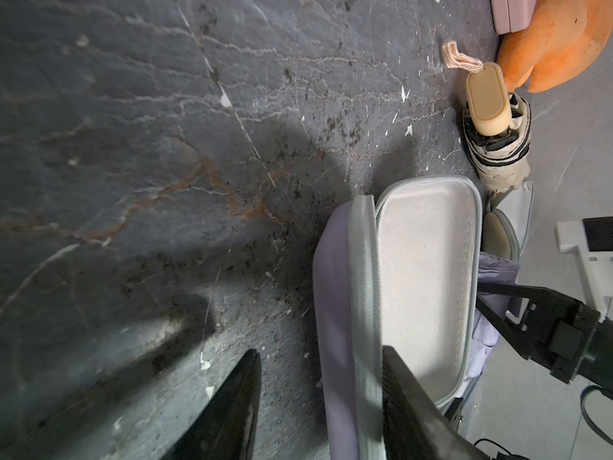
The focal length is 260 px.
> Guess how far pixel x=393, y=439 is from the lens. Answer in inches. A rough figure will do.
It's 3 in away.
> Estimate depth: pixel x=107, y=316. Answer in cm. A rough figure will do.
Its depth is about 8 cm.
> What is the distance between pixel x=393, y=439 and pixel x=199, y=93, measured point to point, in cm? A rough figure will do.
Somewhere around 11 cm.
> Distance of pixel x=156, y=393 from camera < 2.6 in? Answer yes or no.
no
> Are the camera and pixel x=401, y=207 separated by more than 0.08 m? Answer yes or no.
yes
